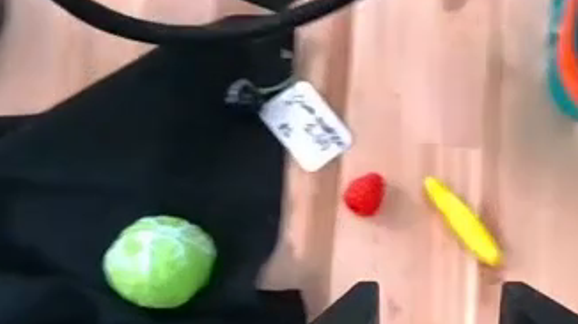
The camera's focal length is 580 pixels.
The estimated depth of the point at column 31, row 68 from the camera is thirty-eight centimetres.
The point at column 117, row 6 appears at a camera distance of thirty-nine centimetres.
From the viewpoint of this photo, the point at column 497, row 103 is thirty-six centimetres away.
By my estimate, the point at column 383, row 239 is thirty-four centimetres from the camera.
